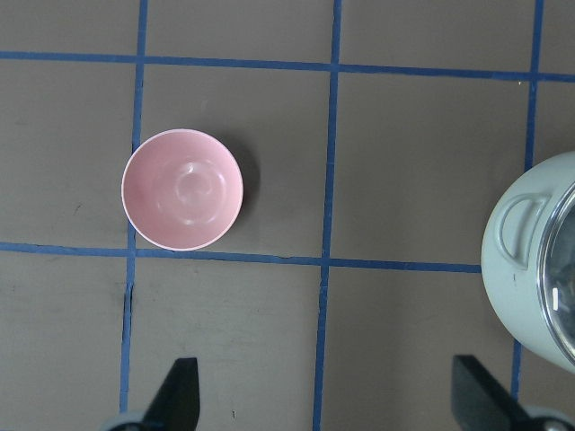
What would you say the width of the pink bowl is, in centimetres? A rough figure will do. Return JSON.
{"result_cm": 13}
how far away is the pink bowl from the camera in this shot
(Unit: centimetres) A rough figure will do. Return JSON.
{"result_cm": 51}
